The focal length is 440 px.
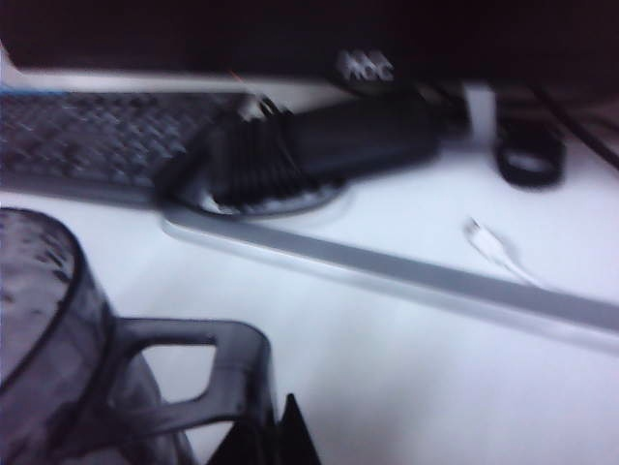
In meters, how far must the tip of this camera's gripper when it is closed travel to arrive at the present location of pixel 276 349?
0.117

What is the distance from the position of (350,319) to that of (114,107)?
0.299m

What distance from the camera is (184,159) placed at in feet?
0.996

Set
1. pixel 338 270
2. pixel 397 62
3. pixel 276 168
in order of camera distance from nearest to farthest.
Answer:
pixel 397 62 → pixel 338 270 → pixel 276 168

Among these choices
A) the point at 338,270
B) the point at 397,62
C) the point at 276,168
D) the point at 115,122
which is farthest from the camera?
the point at 115,122

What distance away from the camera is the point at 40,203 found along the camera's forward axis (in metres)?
0.344

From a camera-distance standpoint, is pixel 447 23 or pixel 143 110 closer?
pixel 447 23

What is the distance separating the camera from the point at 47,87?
0.543m

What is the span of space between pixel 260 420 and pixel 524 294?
157 millimetres

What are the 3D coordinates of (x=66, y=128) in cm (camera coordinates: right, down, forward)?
(-21.2, -8.7, 37.6)

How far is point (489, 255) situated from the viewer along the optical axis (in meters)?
0.224

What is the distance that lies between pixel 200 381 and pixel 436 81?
0.567 ft

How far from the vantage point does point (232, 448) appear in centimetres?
7.8

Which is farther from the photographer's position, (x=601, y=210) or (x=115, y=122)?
(x=115, y=122)

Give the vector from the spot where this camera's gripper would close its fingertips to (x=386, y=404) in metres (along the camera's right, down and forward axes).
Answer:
(0.038, 0.034, 0.085)

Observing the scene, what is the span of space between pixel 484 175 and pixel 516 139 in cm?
2.8

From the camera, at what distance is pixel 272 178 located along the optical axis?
27.4 cm

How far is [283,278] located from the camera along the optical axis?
0.243 meters

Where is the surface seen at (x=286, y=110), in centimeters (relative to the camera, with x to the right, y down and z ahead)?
(-2.0, -8.4, 30.7)

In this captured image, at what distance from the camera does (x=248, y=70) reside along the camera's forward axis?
233 millimetres

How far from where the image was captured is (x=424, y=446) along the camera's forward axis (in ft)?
0.547

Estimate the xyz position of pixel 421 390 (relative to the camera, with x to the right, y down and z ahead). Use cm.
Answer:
(4.4, 6.6, 18.2)

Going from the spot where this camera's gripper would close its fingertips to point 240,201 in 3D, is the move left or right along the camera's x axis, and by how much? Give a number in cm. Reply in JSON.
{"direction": "left", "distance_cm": 3.9}

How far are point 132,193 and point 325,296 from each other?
0.154 m

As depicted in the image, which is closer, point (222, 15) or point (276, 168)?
point (222, 15)

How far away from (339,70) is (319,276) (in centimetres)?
10.6

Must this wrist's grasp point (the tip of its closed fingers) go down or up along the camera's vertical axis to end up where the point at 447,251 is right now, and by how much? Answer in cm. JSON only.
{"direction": "up", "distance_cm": 2.6}
